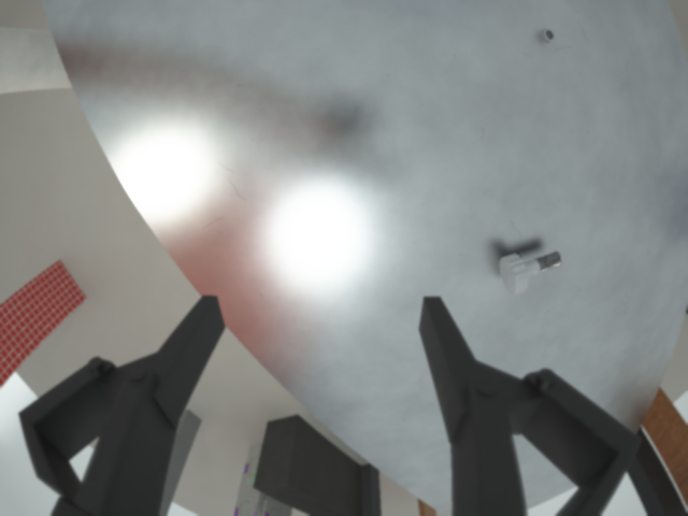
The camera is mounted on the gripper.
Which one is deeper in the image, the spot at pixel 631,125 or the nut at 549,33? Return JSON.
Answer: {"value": "spot at pixel 631,125"}
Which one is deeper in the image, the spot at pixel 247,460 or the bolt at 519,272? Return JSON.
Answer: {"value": "spot at pixel 247,460"}
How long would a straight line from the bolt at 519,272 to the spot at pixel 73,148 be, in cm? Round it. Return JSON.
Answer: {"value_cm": 158}
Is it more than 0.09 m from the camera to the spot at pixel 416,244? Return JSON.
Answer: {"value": true}
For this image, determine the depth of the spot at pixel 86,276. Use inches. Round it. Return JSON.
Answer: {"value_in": 46}
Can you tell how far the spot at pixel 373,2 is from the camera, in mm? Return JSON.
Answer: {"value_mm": 133}
